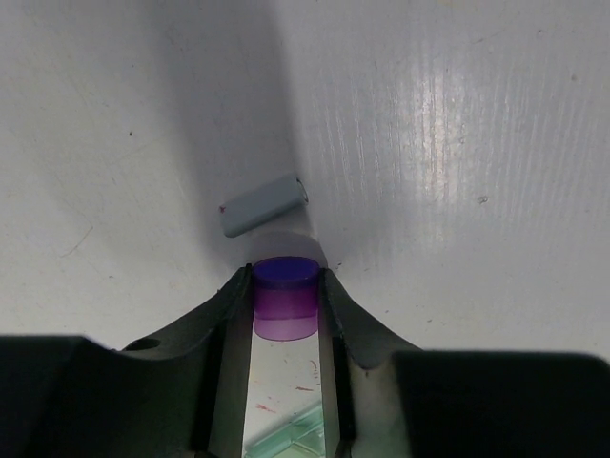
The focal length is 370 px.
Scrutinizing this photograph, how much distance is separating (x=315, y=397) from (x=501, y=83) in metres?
0.162

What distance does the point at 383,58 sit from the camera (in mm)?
108

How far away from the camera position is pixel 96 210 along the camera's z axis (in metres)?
0.134

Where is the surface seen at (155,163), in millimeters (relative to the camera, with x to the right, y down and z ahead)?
(-50, -23, 125)

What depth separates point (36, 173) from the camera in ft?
0.416

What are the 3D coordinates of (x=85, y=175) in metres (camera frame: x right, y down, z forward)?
(-0.075, -0.019, 0.127)

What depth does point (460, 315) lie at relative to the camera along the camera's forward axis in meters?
0.162

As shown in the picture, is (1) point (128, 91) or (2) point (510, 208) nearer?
(1) point (128, 91)

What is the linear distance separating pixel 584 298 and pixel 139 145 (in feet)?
0.611

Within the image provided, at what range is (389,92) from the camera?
113 millimetres

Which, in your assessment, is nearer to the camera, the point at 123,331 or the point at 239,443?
the point at 239,443

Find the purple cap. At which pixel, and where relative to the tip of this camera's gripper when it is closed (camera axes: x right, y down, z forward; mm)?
(284, 302), offset (-1, 8, -14)

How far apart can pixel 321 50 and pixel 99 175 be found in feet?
0.278

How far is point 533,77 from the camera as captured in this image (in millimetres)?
111

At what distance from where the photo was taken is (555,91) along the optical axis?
11.3cm

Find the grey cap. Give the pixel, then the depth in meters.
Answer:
(264, 205), 0.129 meters

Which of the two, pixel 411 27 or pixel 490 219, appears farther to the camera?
pixel 490 219

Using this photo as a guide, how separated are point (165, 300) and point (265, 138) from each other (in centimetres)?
8.3

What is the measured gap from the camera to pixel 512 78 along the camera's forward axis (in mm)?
112
